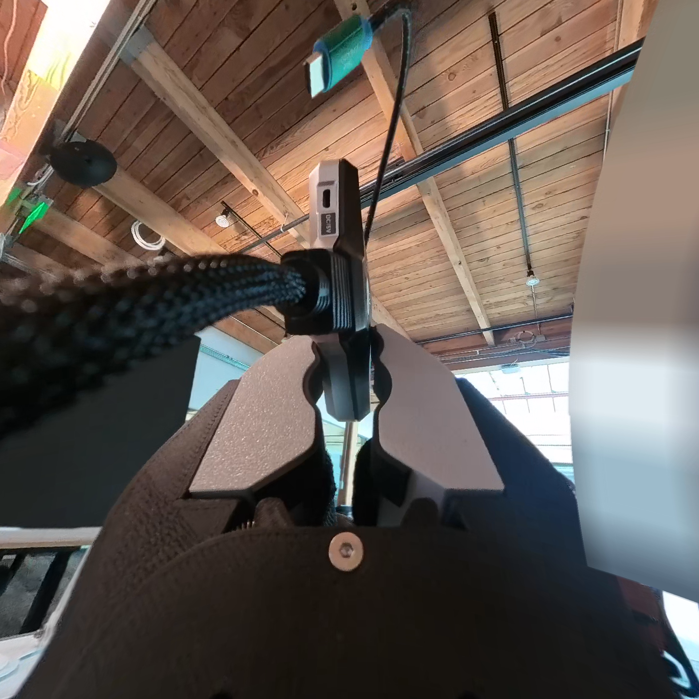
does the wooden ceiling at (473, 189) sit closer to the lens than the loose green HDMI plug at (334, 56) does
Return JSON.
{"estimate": false}
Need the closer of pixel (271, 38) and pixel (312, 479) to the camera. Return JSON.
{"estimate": "pixel (312, 479)"}
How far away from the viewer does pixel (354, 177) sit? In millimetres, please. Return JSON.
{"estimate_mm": 109}
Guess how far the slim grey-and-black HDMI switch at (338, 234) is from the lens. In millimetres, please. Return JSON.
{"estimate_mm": 101}
